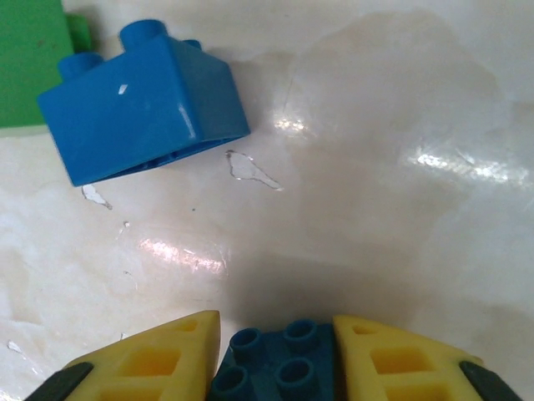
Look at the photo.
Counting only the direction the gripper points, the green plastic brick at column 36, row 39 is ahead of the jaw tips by 1.8 centimeters.
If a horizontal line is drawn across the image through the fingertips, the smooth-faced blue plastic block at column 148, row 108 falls above it.
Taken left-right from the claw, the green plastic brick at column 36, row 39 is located 5.5 centimeters to the left.
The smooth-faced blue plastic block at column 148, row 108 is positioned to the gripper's left.
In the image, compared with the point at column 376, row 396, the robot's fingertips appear higher.
